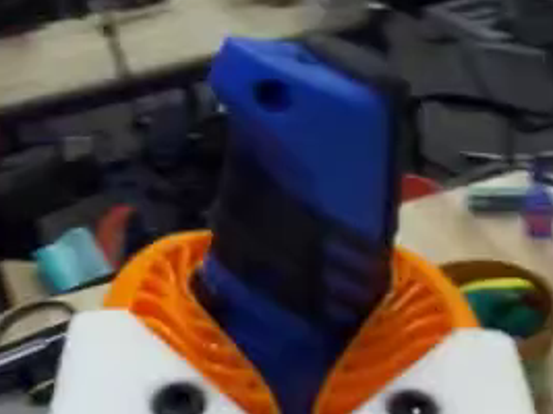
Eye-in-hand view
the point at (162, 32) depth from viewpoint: 2.49 meters
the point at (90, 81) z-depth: 2.02 meters
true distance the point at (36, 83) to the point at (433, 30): 2.74 meters
